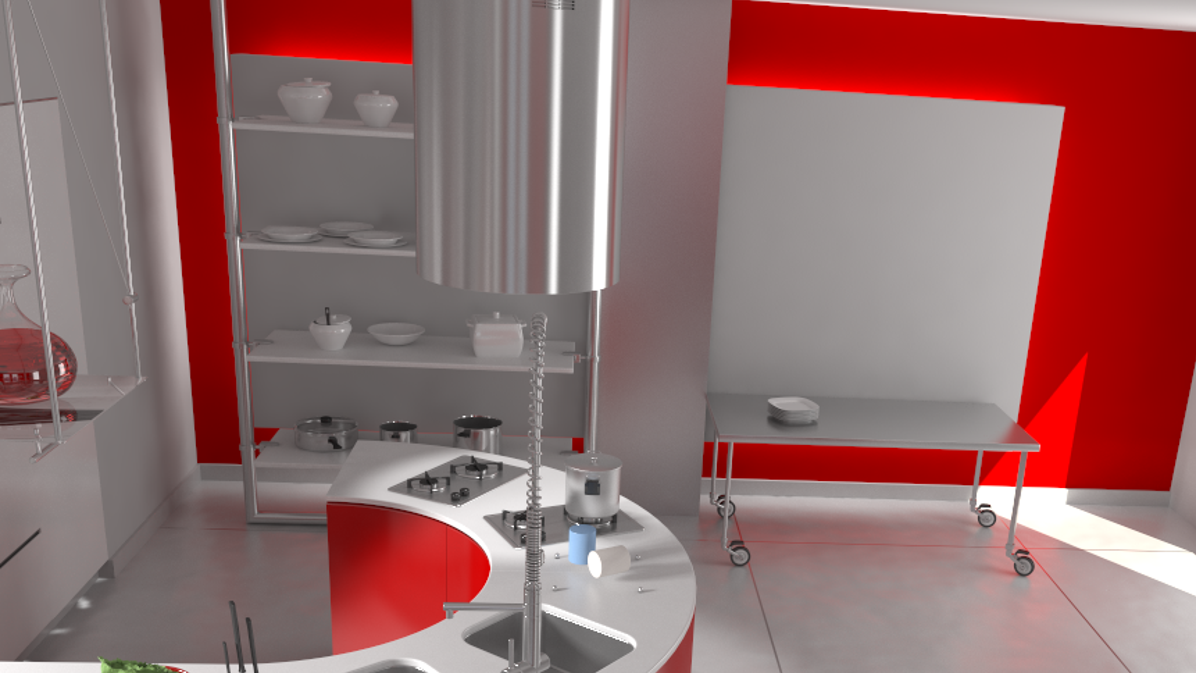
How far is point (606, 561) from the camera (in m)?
3.587
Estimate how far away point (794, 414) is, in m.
6.045
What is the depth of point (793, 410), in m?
6.038
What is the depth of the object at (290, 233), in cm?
557.6
